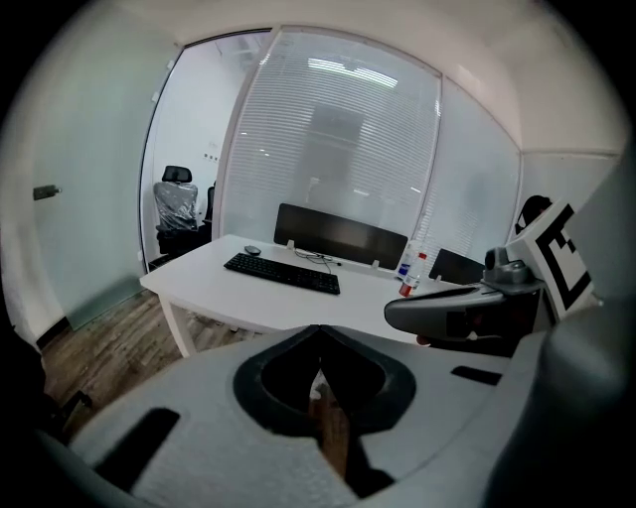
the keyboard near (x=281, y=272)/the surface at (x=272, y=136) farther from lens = surface at (x=272, y=136)
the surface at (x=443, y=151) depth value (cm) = 71.3
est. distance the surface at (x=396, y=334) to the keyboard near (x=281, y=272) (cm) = 44.9
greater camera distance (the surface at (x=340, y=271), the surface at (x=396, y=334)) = surface at (x=340, y=271)
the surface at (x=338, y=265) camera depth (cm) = 82.5
